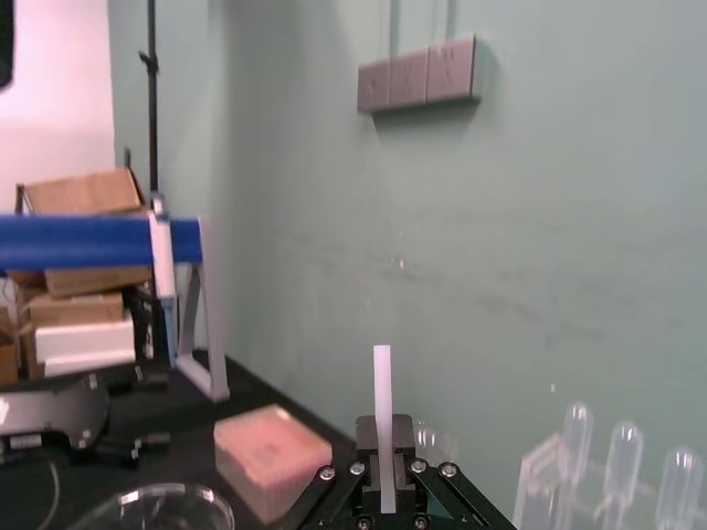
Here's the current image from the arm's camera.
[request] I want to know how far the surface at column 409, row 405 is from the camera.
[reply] Roughly 87.0 centimetres.
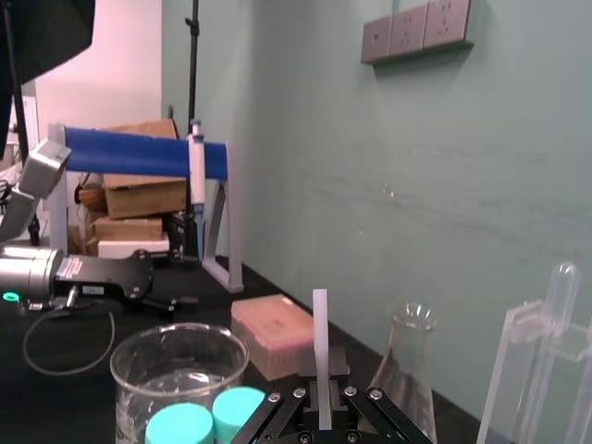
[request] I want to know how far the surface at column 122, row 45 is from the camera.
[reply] Roughly 223.2 centimetres.
